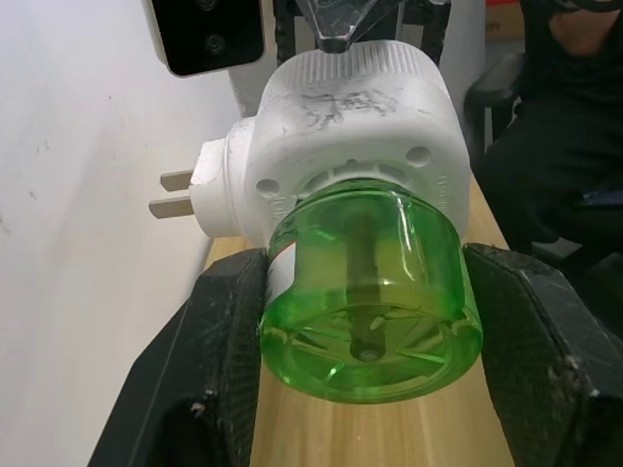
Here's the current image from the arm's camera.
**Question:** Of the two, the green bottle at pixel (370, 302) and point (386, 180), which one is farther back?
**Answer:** point (386, 180)

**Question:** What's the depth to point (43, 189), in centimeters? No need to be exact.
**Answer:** 33 cm

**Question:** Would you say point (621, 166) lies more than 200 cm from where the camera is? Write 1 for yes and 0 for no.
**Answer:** 0

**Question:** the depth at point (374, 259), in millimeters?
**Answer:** 79 mm

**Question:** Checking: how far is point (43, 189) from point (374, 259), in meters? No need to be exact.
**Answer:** 0.31 m

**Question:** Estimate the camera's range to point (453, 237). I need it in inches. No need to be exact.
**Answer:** 4 in

